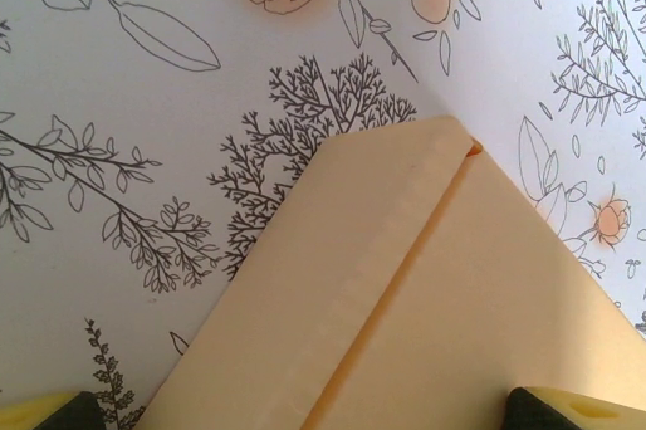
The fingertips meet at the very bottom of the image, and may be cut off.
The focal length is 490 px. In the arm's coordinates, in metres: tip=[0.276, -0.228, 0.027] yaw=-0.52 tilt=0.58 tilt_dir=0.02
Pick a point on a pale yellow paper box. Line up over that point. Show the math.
Pale yellow paper box: pixel (331, 405)
Spot straight below the gripper: (299, 412)
Error right in the picture ≈ -0.004 m
Error up in the picture ≈ 0.011 m
Picture right, in the arm's axes = (cos(yaw), sin(yaw)) = (cos(-0.52), sin(-0.52)) = (0.868, -0.497)
Picture up, in the arm's axes = (-sin(yaw), cos(yaw)) = (0.497, 0.868)
Move = error right · picture right + error up · picture up = -0.004 · (0.868, -0.497) + 0.011 · (0.497, 0.868) = (0.002, 0.012) m
New position = tip + move = (0.276, -0.228) + (0.002, 0.012) = (0.278, -0.216) m
Length of the move = √(0.002² + 0.012²) = 0.012 m
Lined up before the move (within 0.02 m)? 0.012 < 0.02, so yes
